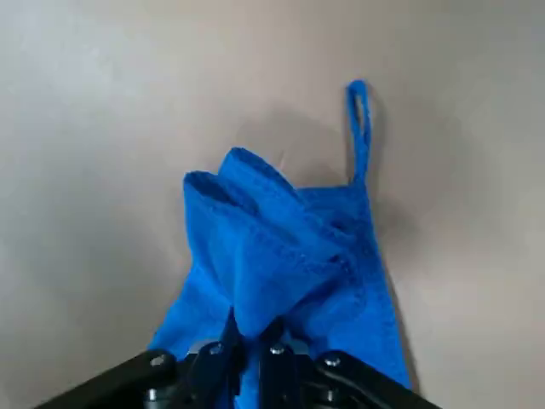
From the camera's viewpoint, the closer of the spot at pixel <55, 273> and the dishcloth at <289, 255> is the dishcloth at <289, 255>.
From the camera's viewpoint, the closer of the spot at pixel <163, 236> and the spot at pixel <257, 211> is the spot at pixel <257, 211>.
From the camera's viewpoint, the closer of the spot at pixel <215, 38> and the spot at pixel <124, 157> is the spot at pixel <215, 38>.
The depth of the spot at pixel <196, 156> is 0.173 m.
The spot at pixel <169, 213> sits 0.184 m from the camera.
In the real scene, the dishcloth at <289, 255> and the spot at pixel <169, 213> are separated by 0.091 m, point to point.
